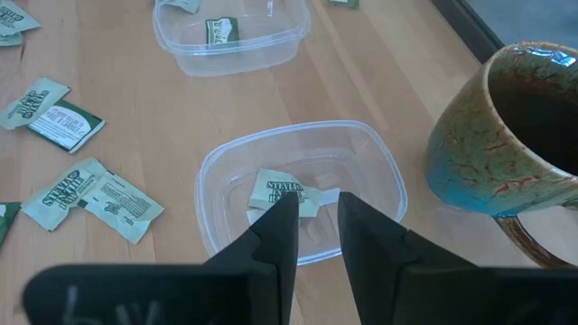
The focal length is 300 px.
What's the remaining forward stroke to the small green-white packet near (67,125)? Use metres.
0.162 metres or so.
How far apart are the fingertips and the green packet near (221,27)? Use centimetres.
28.8 centimetres in a straight line.
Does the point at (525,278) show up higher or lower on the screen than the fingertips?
The point at (525,278) is lower in the picture.
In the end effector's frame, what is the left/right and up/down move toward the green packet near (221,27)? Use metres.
You'd move 0.087 metres left and 0.081 metres up.
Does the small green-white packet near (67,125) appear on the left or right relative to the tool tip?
Looks like left.
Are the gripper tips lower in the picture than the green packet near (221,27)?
Yes.
